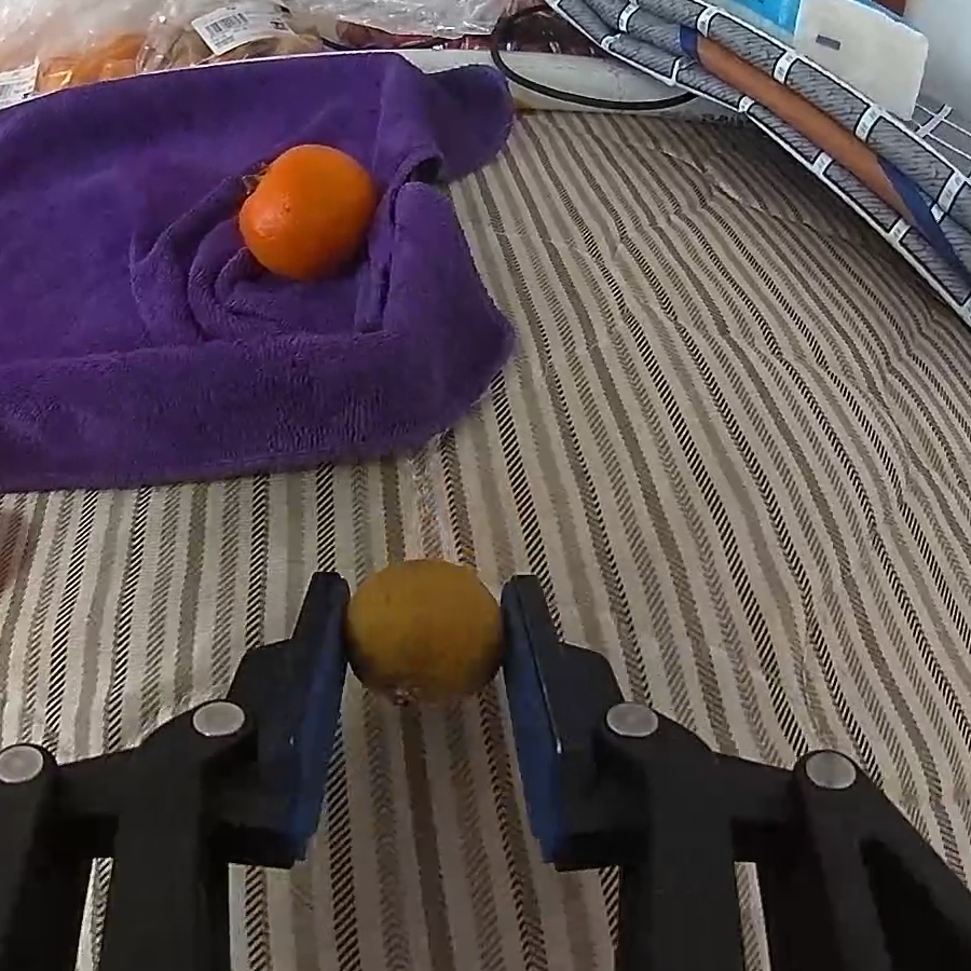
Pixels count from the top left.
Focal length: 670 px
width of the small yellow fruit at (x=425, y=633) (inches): 1.0
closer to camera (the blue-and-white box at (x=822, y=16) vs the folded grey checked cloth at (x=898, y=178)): folded grey checked cloth
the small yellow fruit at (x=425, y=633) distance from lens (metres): 0.099
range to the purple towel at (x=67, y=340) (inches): 7.6
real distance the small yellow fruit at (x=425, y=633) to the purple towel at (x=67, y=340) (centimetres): 16.0
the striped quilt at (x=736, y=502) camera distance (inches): 6.1
